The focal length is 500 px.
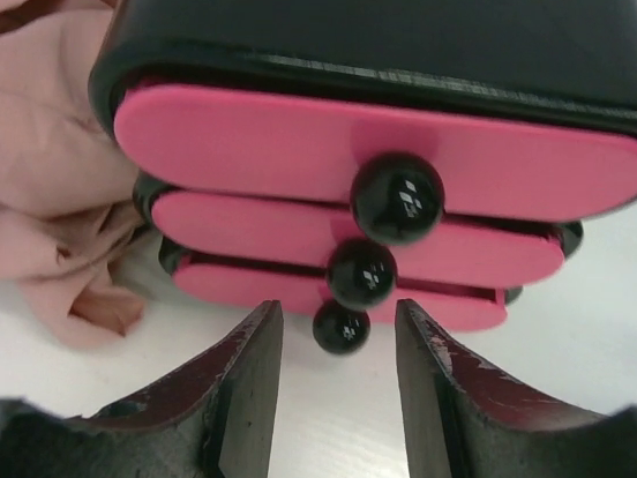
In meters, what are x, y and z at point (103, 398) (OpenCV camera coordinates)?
(-0.113, 0.084, 0.266)

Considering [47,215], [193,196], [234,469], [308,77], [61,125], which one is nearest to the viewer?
[234,469]

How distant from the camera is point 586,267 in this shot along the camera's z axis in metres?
0.33

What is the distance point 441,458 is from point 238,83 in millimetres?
111

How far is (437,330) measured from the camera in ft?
0.37

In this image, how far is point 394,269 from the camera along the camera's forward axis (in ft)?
0.68

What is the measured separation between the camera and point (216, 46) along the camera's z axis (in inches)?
5.41

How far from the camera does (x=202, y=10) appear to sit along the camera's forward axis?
0.14 m

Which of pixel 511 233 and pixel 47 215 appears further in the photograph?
pixel 47 215

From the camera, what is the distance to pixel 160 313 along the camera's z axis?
0.29 meters

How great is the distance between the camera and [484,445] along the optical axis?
0.06 m

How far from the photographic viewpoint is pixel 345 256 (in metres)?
0.20

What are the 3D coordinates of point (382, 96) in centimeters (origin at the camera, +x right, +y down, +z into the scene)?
(1.8, -4.1, 14.2)

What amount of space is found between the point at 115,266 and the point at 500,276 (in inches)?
8.53

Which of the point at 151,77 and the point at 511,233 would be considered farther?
the point at 511,233

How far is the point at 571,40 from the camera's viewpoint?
0.15m

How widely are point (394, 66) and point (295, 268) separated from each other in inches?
5.12

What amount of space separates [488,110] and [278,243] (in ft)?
0.36

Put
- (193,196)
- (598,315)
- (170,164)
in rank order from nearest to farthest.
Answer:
1. (170,164)
2. (193,196)
3. (598,315)

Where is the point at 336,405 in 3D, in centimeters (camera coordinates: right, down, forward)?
(1.0, 9.3, 27.5)

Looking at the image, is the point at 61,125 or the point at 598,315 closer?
the point at 61,125

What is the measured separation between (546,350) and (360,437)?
130 millimetres
